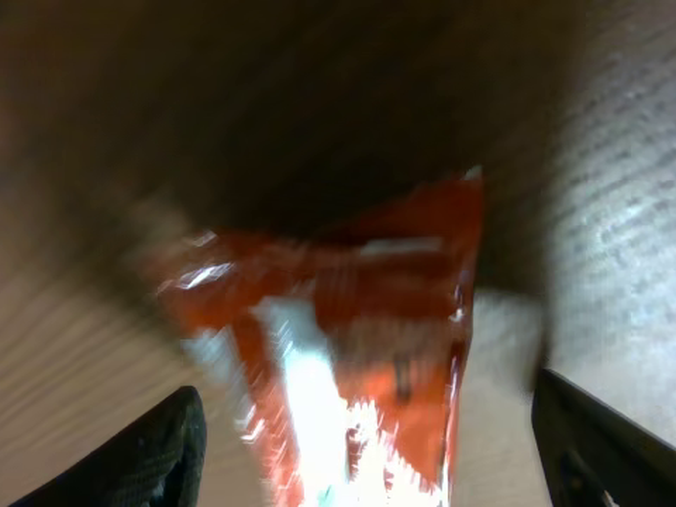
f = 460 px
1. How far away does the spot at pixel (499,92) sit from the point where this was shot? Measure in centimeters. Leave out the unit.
6.4
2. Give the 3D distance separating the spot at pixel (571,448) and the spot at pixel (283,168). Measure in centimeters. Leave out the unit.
6.9
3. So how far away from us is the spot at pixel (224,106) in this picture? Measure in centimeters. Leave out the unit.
7.1
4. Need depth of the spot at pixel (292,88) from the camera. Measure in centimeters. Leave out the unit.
6.8
